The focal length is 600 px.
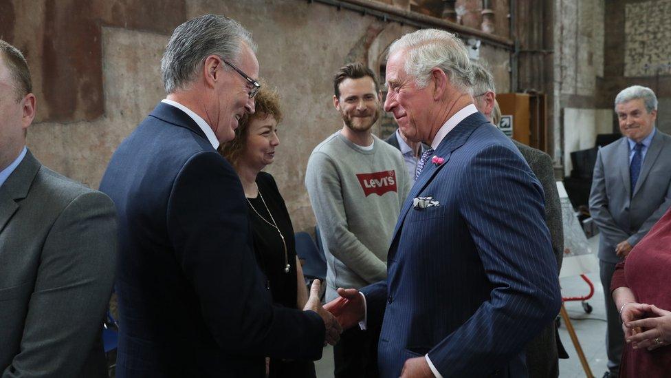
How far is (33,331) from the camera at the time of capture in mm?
1369

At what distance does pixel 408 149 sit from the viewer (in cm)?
402

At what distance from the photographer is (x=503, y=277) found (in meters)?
1.48

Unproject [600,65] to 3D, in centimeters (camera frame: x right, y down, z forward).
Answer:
(629, -294, 1416)

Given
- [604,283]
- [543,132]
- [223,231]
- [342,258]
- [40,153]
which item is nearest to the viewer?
[223,231]

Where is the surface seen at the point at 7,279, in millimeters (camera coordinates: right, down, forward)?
(-767, 212, 1394)

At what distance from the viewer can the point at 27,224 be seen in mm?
1426

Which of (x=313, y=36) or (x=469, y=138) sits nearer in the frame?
(x=469, y=138)

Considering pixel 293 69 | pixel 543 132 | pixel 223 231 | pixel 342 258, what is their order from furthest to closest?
pixel 543 132, pixel 293 69, pixel 342 258, pixel 223 231

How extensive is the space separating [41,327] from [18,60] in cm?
64

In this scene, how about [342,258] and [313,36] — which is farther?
[313,36]

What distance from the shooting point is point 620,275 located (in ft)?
8.38

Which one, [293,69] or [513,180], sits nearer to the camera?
[513,180]

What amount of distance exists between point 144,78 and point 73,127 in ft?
2.28

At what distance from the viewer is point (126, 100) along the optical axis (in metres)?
4.30

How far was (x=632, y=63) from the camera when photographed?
46.0ft

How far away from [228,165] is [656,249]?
5.60 feet

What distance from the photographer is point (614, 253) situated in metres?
4.30

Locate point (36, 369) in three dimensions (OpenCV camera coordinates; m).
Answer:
(-0.68, 0.41, 1.36)

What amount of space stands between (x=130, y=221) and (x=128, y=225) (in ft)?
0.05

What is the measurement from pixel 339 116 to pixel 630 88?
2.84 m

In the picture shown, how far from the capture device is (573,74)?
12711 mm

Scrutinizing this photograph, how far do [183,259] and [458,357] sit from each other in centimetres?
73
